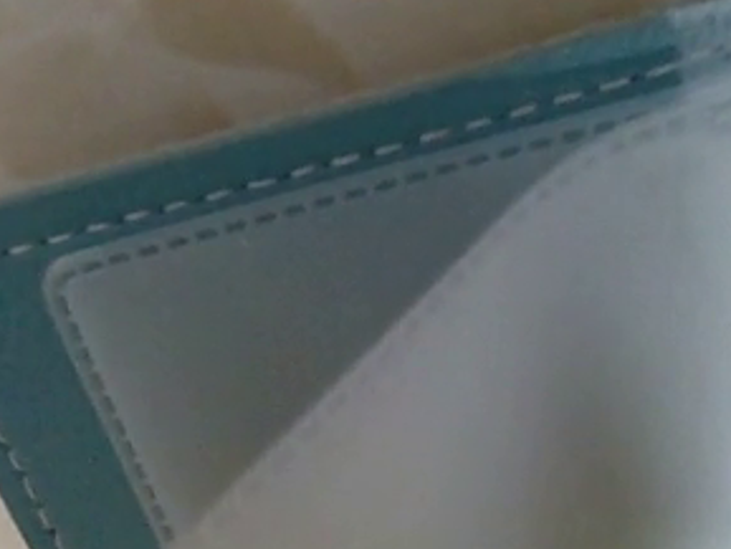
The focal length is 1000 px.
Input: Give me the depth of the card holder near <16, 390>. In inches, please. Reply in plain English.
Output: The estimated depth of the card holder near <16, 390> from the camera is 3.4in.
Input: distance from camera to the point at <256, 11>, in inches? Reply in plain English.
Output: The photo places the point at <256, 11> at a depth of 2.9in.
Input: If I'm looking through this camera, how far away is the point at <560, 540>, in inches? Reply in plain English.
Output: The point at <560, 540> lies at roughly 3.3in from the camera.
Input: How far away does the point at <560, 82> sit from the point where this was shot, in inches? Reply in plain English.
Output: Seen from the camera, the point at <560, 82> lies at a depth of 2.8in.
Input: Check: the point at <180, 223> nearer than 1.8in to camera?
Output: No.
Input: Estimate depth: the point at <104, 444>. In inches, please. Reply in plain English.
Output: From the viewpoint of this photo, the point at <104, 444> is 3.4in away.
